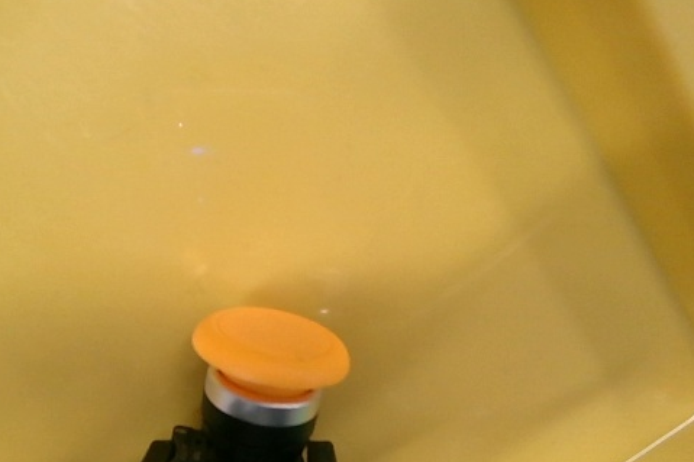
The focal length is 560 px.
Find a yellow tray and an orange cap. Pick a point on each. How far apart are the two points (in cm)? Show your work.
Yellow tray: pixel (444, 147), depth ≈ 15.3 cm
Orange cap: pixel (277, 354), depth ≈ 13.4 cm
Difference across the image ≈ 7.1 cm
Depth difference = 15.3 - 13.4 = 1.9 cm
Distance = sqrt(difference across the image^2 + depth difference^2) = sqrt(7.1^2 + 1.9^2) = 7.3 cm
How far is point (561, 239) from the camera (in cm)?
16.4
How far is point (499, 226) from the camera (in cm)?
16.1
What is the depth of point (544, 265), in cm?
16.5
